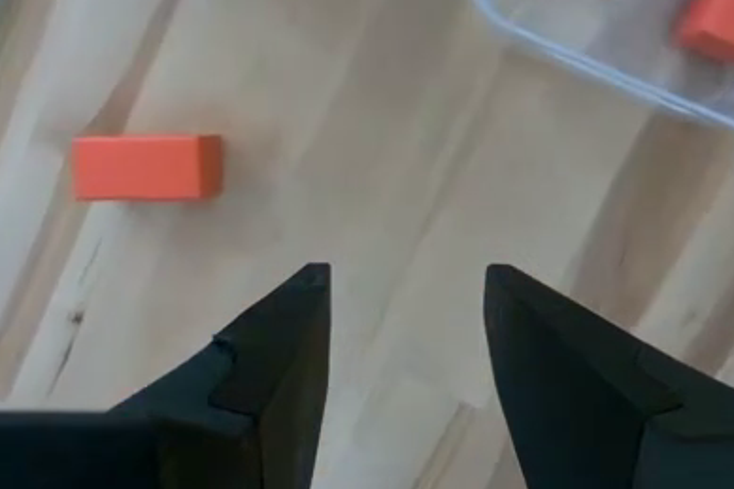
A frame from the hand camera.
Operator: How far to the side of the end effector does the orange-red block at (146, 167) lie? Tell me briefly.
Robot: Measured left/right from the fingertips, the orange-red block at (146, 167) sits 108 mm to the left.
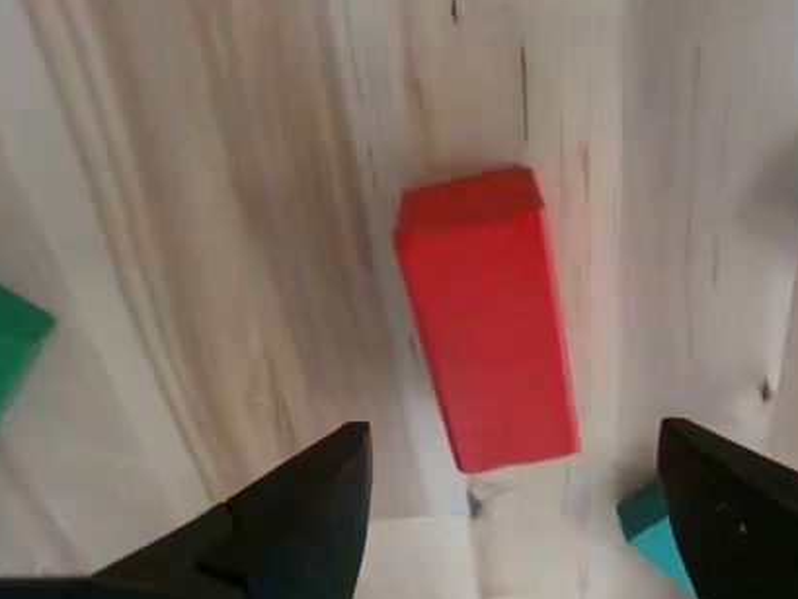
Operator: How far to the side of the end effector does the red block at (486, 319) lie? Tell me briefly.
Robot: Measured left/right from the fingertips, the red block at (486, 319) sits 6 mm to the left.
